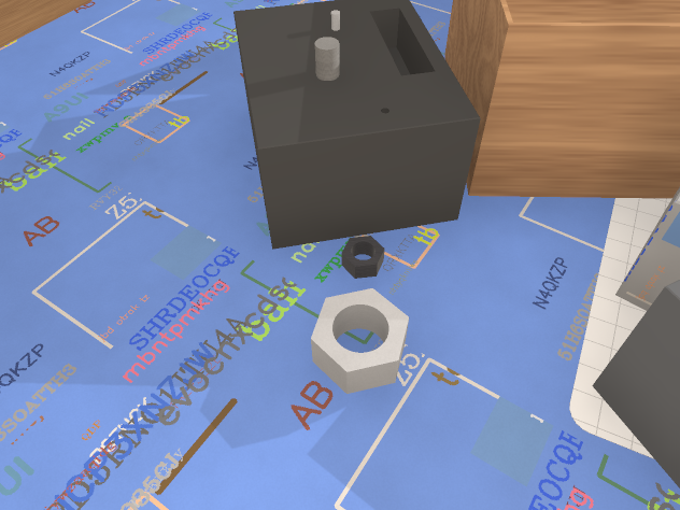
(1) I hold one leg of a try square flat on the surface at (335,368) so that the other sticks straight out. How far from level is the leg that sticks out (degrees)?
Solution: roughly 1°
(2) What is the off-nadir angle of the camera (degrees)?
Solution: roughly 40°
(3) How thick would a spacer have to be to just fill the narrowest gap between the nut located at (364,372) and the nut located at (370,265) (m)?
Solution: roughly 0.022m
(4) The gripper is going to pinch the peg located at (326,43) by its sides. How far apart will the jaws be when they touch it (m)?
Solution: roughly 0.012m
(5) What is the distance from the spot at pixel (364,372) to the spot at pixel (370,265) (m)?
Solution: roughly 0.063m
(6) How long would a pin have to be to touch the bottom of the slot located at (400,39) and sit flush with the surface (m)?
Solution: roughly 0.025m
